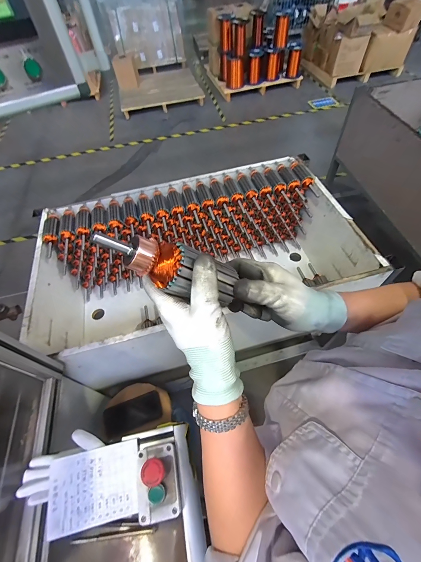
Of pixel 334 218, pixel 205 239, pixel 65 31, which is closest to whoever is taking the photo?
pixel 65 31

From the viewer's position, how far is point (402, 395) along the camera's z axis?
19.8 cm

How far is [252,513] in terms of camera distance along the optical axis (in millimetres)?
248

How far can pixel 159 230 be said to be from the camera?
0.904 metres

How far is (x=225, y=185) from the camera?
3.046ft

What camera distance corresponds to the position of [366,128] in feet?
4.352

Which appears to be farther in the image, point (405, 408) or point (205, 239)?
point (205, 239)

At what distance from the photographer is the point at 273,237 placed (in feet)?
3.586

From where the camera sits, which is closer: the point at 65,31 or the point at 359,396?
the point at 359,396

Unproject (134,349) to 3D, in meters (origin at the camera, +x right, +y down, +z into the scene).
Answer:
(-0.200, 0.181, 0.667)

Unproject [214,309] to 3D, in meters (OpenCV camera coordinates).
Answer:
(0.004, 0.026, 0.233)

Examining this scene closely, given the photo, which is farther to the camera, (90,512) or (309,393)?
(90,512)

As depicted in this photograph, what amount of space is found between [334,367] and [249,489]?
150mm

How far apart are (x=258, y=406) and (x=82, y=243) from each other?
1.106 metres

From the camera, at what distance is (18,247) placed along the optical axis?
195.2 centimetres

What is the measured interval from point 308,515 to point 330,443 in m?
0.055

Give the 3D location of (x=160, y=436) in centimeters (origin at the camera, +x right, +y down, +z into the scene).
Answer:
(-9.8, 30.0, 49.2)

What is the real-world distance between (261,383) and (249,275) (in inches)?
45.74

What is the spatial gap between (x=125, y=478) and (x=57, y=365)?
288mm

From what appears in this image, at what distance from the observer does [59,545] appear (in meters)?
0.423

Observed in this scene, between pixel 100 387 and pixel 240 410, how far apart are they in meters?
0.714

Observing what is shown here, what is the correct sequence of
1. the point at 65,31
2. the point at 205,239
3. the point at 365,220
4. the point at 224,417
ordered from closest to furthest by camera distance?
the point at 224,417
the point at 65,31
the point at 205,239
the point at 365,220

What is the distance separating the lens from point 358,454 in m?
0.199
